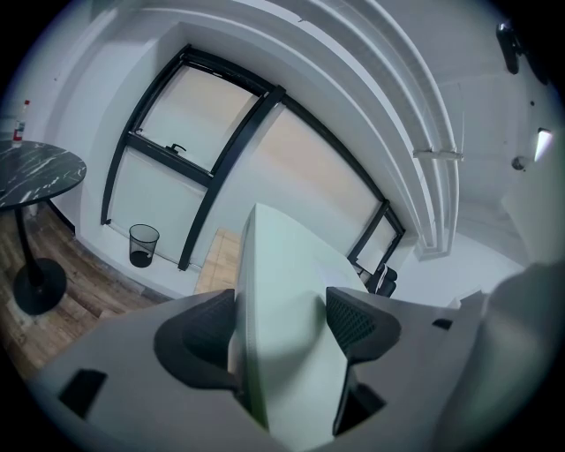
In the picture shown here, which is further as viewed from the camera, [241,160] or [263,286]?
[241,160]

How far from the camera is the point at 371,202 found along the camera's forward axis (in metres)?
1.35

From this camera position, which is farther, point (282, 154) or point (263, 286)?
point (282, 154)

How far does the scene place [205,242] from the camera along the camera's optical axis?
99.7 cm

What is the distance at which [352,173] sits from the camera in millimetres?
1163

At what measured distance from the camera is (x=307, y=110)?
0.83 m

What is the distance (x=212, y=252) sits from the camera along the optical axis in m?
0.44

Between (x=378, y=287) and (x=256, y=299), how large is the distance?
208.9 centimetres

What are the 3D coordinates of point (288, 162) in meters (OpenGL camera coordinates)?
(0.045, 0.496, -0.977)

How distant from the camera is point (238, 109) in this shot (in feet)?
2.42

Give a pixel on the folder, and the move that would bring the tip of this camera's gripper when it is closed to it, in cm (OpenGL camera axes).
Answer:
(288,308), offset (-0.4, -0.3, 2.6)

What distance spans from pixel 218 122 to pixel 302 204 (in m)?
0.91

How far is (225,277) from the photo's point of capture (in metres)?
0.37

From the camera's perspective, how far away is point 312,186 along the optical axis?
1.10 metres

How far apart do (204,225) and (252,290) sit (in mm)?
1058

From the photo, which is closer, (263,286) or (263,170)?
(263,286)

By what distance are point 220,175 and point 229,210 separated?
0.909ft

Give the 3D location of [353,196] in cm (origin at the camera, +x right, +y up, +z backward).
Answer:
(72.6, 30.9, -125.0)
